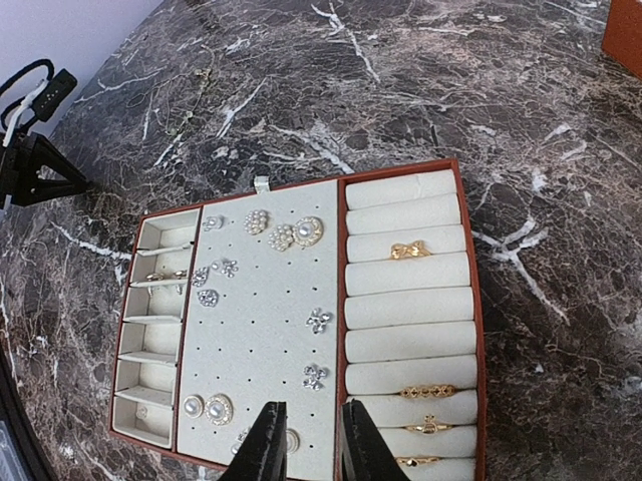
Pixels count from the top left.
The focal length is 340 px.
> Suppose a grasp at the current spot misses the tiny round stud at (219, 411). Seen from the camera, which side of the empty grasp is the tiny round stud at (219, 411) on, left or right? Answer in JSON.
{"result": "left"}
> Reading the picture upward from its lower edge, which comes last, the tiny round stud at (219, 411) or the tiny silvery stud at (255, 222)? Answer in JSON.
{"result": "the tiny silvery stud"}
